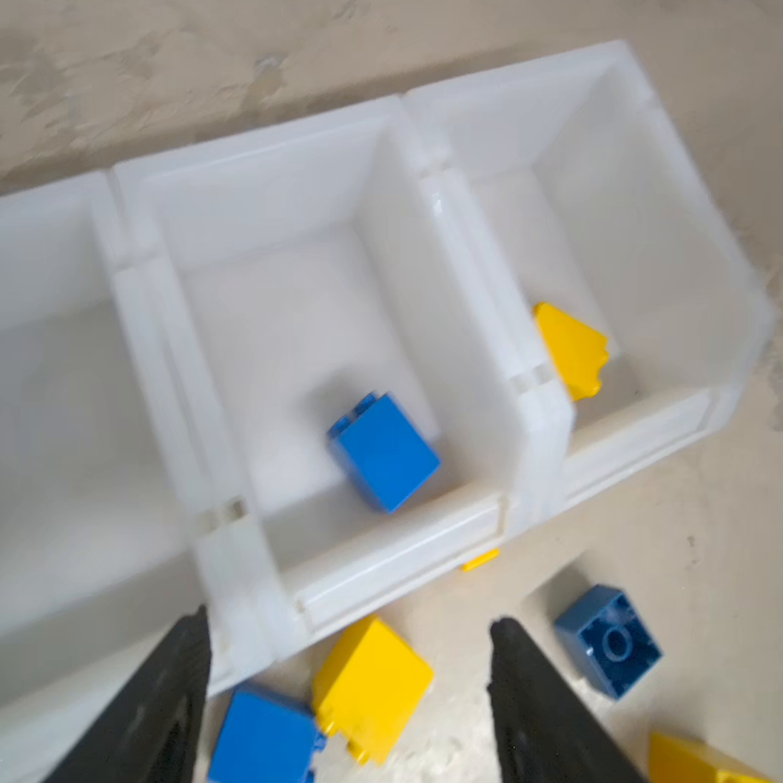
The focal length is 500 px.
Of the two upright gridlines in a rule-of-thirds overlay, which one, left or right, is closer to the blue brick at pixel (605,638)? Right
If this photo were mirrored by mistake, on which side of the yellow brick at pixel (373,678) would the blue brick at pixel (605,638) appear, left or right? Left
